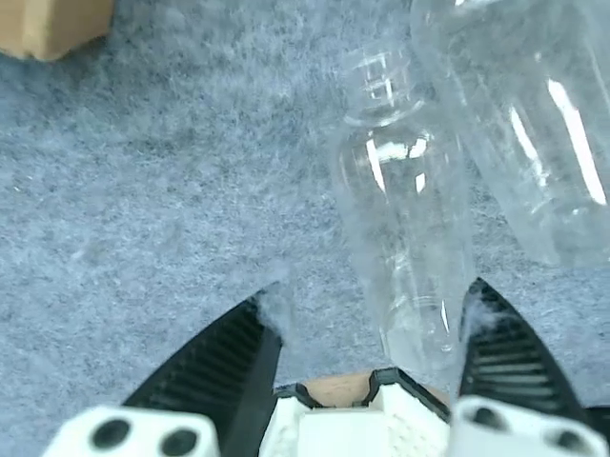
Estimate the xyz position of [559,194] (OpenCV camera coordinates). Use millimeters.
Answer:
(96, -12, 162)

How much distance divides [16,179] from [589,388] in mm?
280

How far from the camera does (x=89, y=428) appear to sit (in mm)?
74

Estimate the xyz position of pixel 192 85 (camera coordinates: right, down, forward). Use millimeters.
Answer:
(-37, -47, 143)

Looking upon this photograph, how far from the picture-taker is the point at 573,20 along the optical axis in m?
0.130

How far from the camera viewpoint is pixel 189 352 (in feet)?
0.320

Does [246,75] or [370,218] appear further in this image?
[370,218]

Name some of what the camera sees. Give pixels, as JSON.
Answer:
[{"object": "clear bottle", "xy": [409, 239]}]

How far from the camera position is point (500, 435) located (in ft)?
0.233

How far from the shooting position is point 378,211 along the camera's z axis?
0.168 meters

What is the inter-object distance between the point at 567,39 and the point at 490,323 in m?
0.094

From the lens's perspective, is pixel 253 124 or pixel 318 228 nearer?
pixel 253 124

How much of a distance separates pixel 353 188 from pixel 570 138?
0.077m

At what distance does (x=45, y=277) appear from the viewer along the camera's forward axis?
0.625ft

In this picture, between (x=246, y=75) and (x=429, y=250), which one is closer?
(x=246, y=75)

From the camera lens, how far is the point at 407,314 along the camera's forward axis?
0.196 metres

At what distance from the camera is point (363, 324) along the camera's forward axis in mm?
200

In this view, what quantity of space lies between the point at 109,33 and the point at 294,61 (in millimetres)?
59
